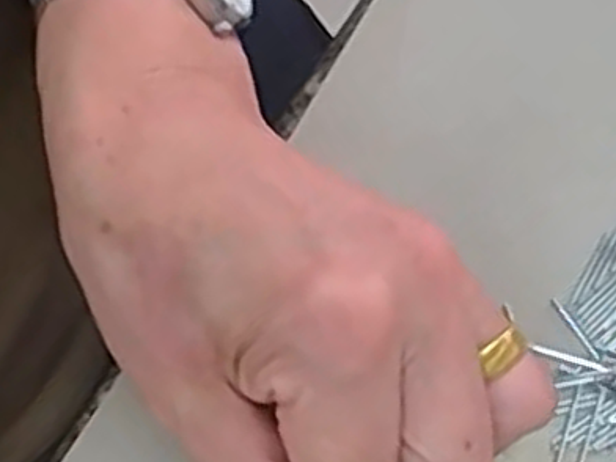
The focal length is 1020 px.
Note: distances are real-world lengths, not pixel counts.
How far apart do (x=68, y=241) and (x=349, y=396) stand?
0.241ft

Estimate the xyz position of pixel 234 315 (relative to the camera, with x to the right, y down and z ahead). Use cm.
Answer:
(-1.4, 1.6, 20.0)

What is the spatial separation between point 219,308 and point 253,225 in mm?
18

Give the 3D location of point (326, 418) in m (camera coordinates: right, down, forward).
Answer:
(0.004, 0.037, 0.200)

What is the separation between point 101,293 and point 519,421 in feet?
0.314

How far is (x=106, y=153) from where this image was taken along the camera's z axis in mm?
223

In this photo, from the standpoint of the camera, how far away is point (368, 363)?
7.70 inches

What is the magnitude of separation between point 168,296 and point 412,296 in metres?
0.049

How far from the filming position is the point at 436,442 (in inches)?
8.19

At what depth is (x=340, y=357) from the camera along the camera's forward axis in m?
0.195

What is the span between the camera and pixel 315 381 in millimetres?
197

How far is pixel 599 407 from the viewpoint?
0.838 ft

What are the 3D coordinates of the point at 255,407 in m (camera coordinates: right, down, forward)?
(-0.011, 0.038, 0.220)

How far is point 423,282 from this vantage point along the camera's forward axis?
0.204m

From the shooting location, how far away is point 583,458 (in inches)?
10.00

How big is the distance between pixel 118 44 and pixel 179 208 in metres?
0.048

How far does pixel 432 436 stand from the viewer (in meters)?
0.208

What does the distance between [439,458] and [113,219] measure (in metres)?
0.084
